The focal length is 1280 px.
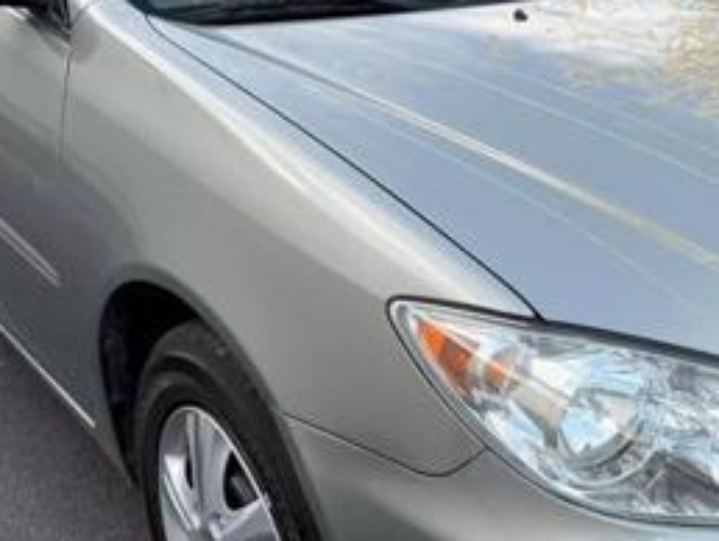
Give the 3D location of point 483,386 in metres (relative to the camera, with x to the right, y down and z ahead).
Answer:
(0.16, 0.15, 1.61)

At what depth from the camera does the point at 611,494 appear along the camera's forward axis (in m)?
1.54

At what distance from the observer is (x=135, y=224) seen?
222cm

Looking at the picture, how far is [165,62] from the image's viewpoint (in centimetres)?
223

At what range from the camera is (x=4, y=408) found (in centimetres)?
353

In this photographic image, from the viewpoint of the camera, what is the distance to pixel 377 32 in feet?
7.77

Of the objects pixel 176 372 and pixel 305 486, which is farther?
pixel 176 372

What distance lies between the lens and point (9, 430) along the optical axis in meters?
3.42

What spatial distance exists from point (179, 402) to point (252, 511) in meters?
0.24

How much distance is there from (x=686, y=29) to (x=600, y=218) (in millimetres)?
843

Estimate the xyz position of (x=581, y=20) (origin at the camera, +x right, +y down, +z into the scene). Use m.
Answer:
(0.43, -0.48, 2.46)

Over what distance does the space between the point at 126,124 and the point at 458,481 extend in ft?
3.21

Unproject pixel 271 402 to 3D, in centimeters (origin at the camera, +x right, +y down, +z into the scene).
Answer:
(-12, 19, 188)

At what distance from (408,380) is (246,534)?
23.4 inches

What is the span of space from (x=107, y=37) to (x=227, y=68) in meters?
0.30

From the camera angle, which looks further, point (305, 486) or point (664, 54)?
point (664, 54)

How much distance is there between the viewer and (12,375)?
370 centimetres

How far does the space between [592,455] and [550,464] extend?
5 cm

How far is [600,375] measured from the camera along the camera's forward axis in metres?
1.58

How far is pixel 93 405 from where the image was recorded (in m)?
2.59
